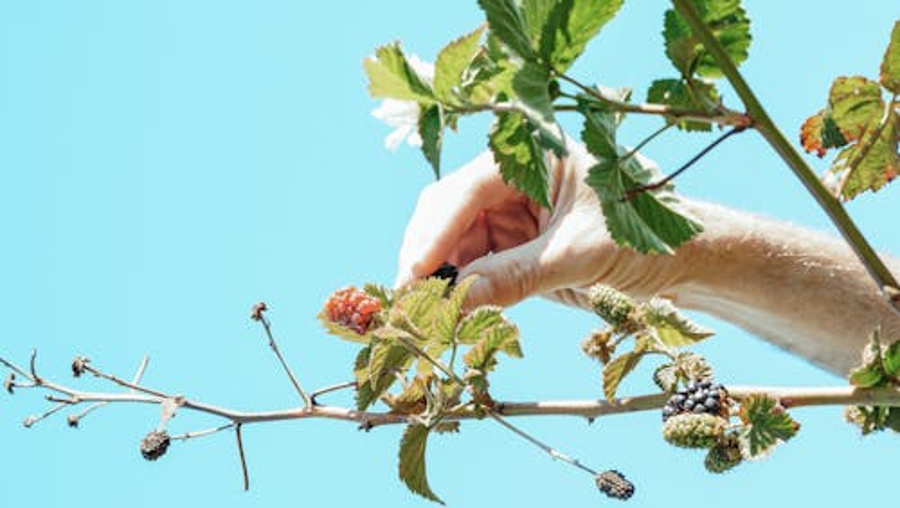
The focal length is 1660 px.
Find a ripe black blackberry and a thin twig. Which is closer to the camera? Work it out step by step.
Ripe black blackberry: at (697, 400), depth ≈ 72.3 cm
Thin twig: at (681, 170), depth ≈ 63.9 cm
Depths: 63.9 < 72.3
Answer: thin twig
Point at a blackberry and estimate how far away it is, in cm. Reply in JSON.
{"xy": [693, 431], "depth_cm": 70.3}
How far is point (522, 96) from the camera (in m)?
0.616
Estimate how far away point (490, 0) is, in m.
0.612
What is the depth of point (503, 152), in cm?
66.1
